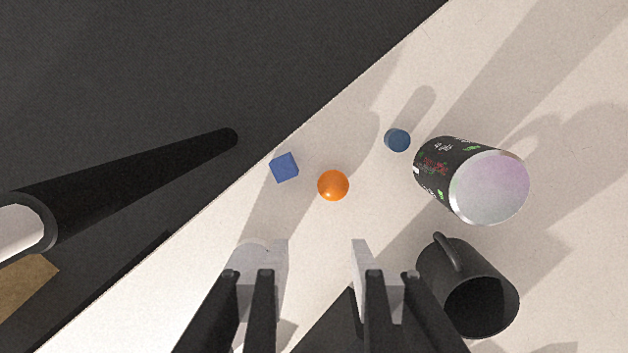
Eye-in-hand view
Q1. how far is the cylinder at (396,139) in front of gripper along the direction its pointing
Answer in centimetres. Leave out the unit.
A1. 20.2

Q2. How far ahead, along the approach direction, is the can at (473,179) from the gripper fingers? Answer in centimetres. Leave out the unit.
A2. 11.5

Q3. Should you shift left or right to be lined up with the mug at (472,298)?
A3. right

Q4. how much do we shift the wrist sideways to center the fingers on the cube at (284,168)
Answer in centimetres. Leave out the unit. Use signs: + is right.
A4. -4.3

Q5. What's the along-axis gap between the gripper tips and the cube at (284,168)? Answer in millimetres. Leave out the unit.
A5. 196

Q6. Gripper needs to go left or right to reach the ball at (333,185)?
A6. right

